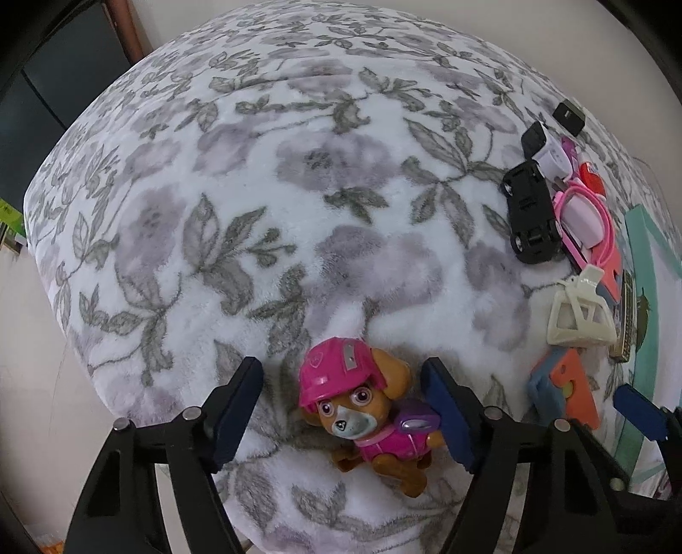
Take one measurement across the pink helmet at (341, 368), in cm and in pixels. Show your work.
Physical size ≈ 3.1 cm
Opposite edges: (299, 383), (373, 358)
Size in pixels = √((373 − 299)² + (383 − 358)²) = 78 px
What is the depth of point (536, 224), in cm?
12.4
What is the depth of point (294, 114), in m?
0.167
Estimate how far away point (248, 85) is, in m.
0.182
